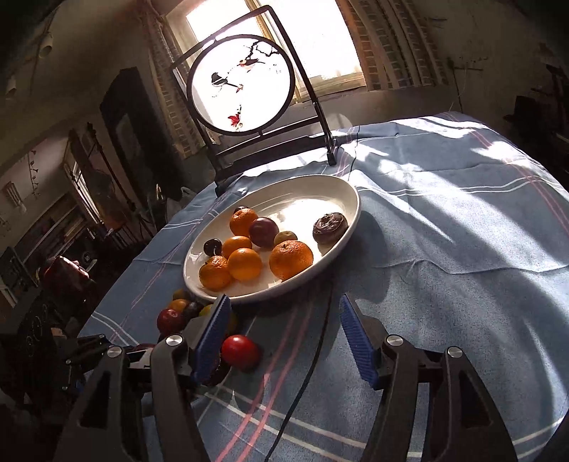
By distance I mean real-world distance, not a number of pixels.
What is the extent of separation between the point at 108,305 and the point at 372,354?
1.730ft

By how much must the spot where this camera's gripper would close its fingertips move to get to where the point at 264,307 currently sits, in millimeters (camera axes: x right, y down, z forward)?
(-24, 31, 87)

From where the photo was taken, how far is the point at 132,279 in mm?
409

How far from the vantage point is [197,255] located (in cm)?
31.9

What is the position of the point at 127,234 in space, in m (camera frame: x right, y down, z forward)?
(-2.297, -0.115, 2.562)

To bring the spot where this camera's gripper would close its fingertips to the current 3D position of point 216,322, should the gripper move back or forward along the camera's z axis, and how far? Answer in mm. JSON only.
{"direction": "back", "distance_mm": 33}

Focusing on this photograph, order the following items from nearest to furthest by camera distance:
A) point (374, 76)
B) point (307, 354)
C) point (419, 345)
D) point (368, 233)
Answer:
1. point (419, 345)
2. point (307, 354)
3. point (368, 233)
4. point (374, 76)

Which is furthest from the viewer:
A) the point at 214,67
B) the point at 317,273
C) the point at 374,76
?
the point at 374,76

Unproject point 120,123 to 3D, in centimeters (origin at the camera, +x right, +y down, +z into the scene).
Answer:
(-143.5, -102.9, 128.1)

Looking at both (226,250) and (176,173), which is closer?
(226,250)

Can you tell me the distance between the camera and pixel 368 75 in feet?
2.461

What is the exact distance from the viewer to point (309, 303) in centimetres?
20.2

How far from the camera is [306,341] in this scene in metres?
0.170

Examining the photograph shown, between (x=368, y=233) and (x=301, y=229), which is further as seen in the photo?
(x=301, y=229)

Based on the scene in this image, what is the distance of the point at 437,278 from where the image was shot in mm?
150

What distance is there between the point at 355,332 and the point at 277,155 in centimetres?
55.9

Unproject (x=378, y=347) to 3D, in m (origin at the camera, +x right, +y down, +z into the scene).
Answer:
(0.036, 0.041, 0.072)

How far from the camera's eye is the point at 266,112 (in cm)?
50.5

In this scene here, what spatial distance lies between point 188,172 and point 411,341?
180.0 centimetres

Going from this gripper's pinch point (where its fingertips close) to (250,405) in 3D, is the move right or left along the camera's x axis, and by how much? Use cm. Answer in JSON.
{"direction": "left", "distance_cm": 2.9}

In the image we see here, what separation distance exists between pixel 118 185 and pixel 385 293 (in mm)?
2538

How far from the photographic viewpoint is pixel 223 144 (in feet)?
4.565

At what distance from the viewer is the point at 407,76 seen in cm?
65.1

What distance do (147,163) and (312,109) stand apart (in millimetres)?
1343

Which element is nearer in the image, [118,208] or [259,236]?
[259,236]

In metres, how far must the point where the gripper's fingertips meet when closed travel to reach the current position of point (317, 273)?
0.070

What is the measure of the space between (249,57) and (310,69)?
754 mm
